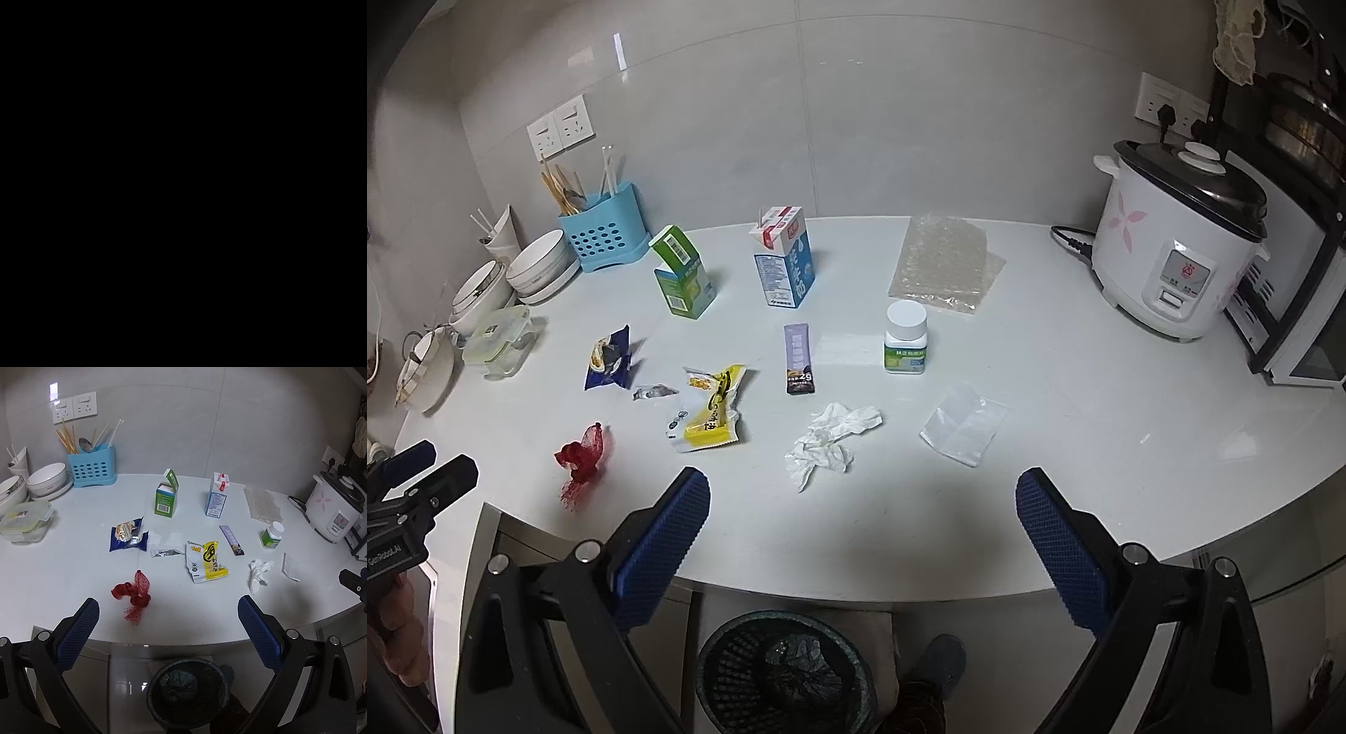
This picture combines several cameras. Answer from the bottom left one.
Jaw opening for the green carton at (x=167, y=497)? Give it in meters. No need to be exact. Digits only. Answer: 0.05
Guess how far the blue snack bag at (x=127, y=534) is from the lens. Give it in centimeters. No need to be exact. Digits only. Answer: 36
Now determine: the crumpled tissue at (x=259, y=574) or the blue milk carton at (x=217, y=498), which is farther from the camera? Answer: blue milk carton
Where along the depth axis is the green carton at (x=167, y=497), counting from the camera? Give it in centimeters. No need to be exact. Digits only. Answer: 40
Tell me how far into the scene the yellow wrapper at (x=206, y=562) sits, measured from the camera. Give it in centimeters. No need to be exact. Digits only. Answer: 35
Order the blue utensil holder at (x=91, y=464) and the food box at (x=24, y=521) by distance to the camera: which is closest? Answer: food box
